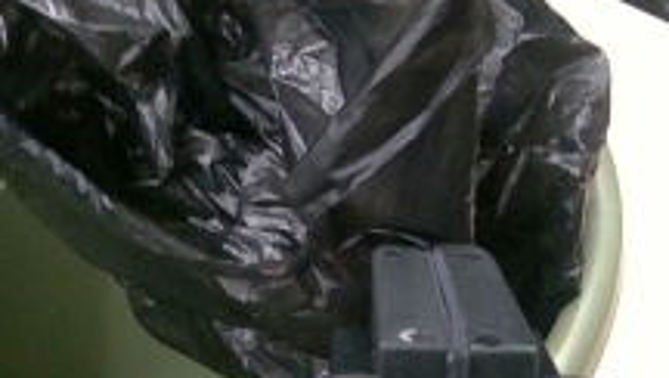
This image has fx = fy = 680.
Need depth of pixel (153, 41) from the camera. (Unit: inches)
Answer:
6.0 in.
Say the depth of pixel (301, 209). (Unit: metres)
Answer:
0.125 m.
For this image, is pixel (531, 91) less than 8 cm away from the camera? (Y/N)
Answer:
N.
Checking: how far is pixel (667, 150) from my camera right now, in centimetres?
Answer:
43.9 cm.
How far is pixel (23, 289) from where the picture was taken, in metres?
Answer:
0.240 m.
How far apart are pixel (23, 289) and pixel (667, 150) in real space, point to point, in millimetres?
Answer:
391 mm.
